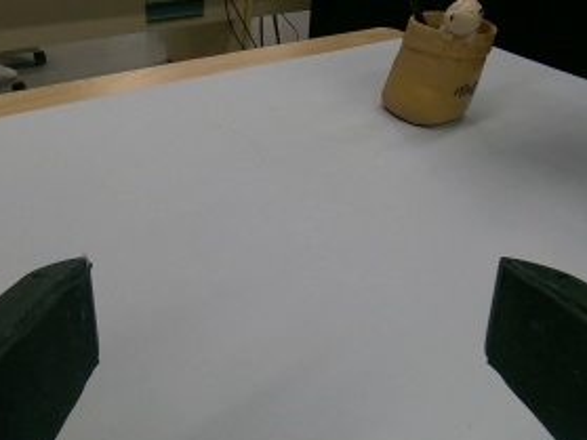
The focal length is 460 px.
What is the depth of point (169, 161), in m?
0.334
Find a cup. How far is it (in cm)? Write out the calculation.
Location: (438, 64)
Opposite edges: (398, 53), (475, 82)
Size in the image = sqrt((475 - 398)^2 + (82 - 53)^2) = 82 px
Actual size: about 6.9 cm
Distance from the camera = focal length * actual size / size in the image = 460 * 6.9 / 82 = 38.7 cm
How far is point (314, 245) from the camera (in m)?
0.273
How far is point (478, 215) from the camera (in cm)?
30.9
